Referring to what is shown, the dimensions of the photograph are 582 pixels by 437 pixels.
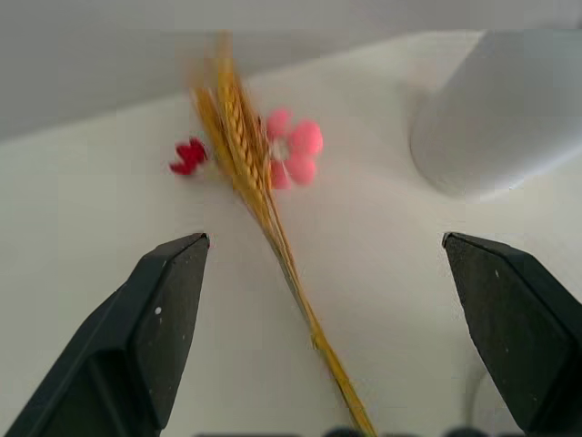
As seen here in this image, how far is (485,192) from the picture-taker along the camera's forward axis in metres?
0.248

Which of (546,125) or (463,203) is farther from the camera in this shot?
(463,203)

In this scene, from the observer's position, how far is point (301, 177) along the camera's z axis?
256 millimetres

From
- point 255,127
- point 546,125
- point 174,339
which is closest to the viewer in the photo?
point 174,339

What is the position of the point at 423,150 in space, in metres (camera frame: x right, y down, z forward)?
(0.095, -0.050, 0.258)

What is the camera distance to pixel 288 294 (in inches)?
8.89

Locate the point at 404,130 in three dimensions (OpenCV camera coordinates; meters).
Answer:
(0.090, -0.071, 0.286)

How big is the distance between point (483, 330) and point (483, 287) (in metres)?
0.010

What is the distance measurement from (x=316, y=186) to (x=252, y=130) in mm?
60

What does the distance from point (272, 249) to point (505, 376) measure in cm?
17.1

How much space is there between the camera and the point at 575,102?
15.4cm

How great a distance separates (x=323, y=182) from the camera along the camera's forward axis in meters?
0.259

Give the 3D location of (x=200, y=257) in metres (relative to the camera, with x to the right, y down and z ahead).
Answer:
(-0.024, 0.010, 0.097)

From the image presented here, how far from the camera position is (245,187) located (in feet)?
0.750

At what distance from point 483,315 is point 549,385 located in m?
0.023

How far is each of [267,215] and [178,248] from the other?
0.510 feet

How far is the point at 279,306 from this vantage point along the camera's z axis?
222 millimetres

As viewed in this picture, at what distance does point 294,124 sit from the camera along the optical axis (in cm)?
27.4

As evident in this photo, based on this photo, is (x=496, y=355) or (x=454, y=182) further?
(x=454, y=182)

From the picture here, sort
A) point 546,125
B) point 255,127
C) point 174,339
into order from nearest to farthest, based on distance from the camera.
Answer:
point 174,339
point 546,125
point 255,127

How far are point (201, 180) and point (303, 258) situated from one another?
0.087m

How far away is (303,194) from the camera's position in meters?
0.254

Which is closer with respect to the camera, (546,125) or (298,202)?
(546,125)
